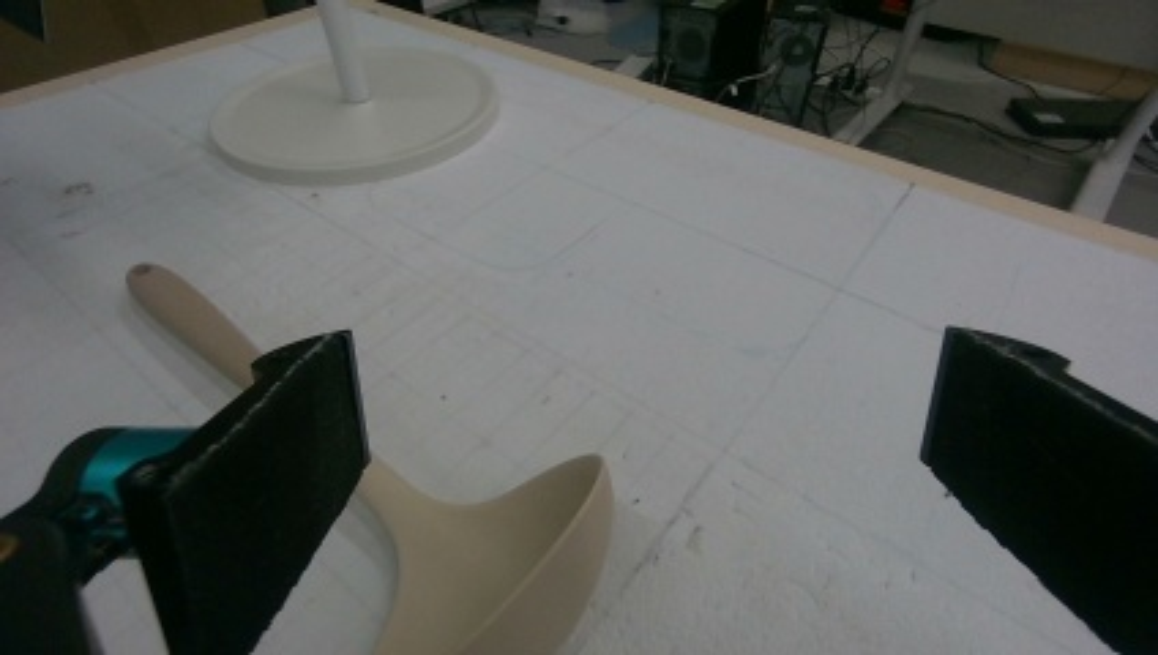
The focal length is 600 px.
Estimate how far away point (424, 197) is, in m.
0.37
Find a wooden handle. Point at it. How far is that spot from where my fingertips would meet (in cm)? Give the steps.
Where the fingertips would meet: pixel (625, 361), depth ≈ 11.2 cm
Wooden handle: pixel (176, 304), depth ≈ 27.6 cm
Forward = object depth - fingertip depth = 27.6 - 11.2 = 16.4 cm
Right of the fingertips ≈ -19.7 cm
Down from the fingertips ≈ -1.7 cm
Total distance = sqrt(forward^2 + right^2 + down^2) = sqrt(16.4^2 + (-19.7)^2 + (-1.7)^2) = 25.7 cm
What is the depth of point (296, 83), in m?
0.47
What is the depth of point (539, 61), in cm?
53.3
